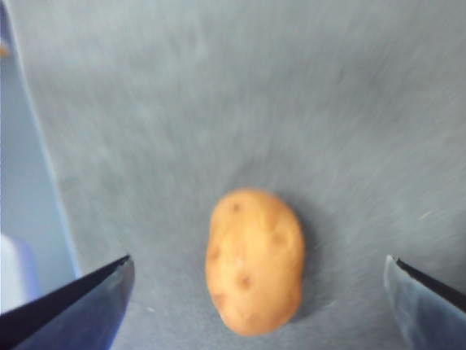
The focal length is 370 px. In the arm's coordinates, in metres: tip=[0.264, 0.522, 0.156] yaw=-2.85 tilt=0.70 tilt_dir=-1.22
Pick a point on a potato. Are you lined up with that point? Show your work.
Potato: at (254, 260)
Spot straight below the gripper: (271, 284)
Error right in the image ≈ -0.010 m
Error up in the image ≈ 0.013 m
Image right, in the arm's axes = (cos(yaw), sin(yaw)) = (cos(-2.85), sin(-2.85)) = (-0.958, -0.287)
Image up, in the arm's axes = (-sin(yaw), cos(yaw)) = (0.287, -0.958)
Move = error right · image right + error up · image up = -0.010 · (-0.958, -0.287) + 0.013 · (0.287, -0.958) = (0.013, -0.010) m
New position = tip + move = (0.264, 0.522) + (0.013, -0.010) = (0.277, 0.512) m
Length of the move = √(0.013² + (-0.010)²) = 0.016 m
Lined up (within 0.02 m)? 0.016 < 0.02, so yes
